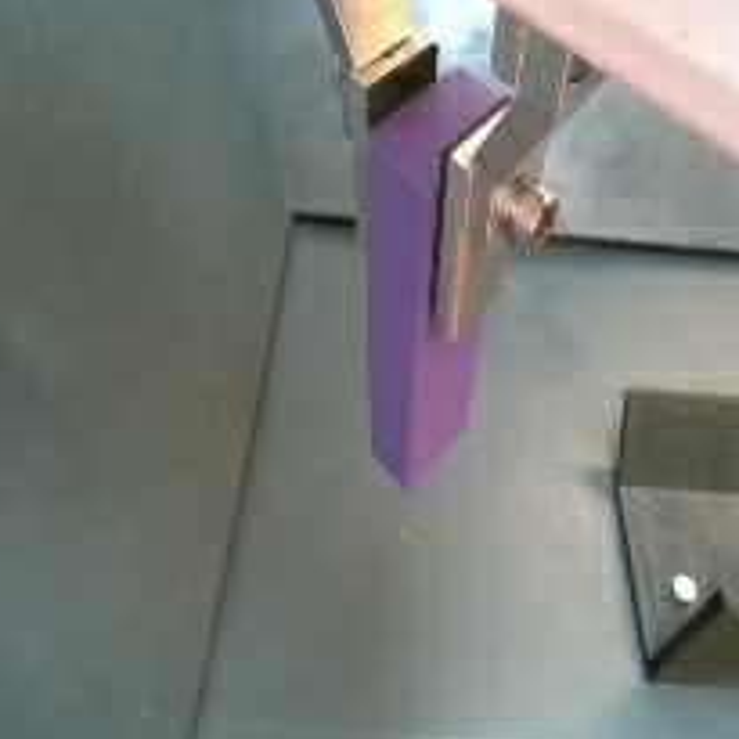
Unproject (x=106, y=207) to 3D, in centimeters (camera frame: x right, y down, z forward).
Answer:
(-12.9, -6.0, 28.2)

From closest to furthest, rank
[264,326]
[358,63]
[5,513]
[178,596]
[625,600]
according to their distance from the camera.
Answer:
[358,63]
[5,513]
[178,596]
[625,600]
[264,326]

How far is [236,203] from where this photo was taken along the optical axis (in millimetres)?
358

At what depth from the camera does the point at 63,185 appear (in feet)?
0.874

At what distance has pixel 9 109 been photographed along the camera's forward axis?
10.05 inches

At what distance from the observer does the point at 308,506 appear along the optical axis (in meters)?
0.306

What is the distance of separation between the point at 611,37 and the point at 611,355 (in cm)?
31.5

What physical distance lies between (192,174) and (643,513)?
0.291m

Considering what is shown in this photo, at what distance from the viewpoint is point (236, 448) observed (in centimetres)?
30.6

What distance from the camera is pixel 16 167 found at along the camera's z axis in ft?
0.822

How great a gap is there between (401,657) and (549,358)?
0.171 metres

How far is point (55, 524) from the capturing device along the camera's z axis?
0.737 feet

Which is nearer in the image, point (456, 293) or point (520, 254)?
point (456, 293)

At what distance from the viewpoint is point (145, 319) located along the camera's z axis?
0.283 metres

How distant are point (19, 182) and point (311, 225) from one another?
196 mm

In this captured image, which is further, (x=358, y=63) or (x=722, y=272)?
(x=722, y=272)

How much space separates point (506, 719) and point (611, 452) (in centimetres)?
13.3

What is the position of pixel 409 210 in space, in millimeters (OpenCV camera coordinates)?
(9, -27, 130)

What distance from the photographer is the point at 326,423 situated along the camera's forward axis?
0.331 m

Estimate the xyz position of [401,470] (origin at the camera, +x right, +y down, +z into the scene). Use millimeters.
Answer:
(11, 26, 195)

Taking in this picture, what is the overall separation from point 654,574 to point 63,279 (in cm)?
30.3

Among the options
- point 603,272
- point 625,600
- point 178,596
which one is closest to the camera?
point 178,596

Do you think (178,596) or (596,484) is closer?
(178,596)
